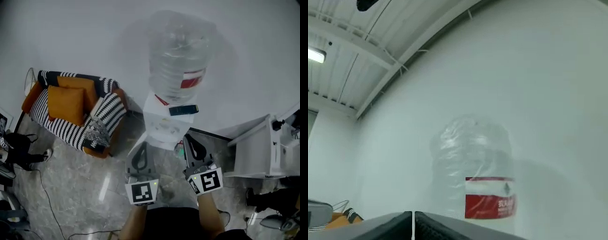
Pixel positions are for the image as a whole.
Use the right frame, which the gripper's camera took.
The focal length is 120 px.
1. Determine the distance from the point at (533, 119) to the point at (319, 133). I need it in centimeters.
About 326.4 cm.
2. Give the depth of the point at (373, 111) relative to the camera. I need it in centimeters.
About 197.8 cm.
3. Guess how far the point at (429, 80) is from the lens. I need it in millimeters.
About 1219 mm.
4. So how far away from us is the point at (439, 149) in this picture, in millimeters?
About 375 mm.
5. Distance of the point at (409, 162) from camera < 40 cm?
No.
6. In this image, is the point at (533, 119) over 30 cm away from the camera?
Yes.
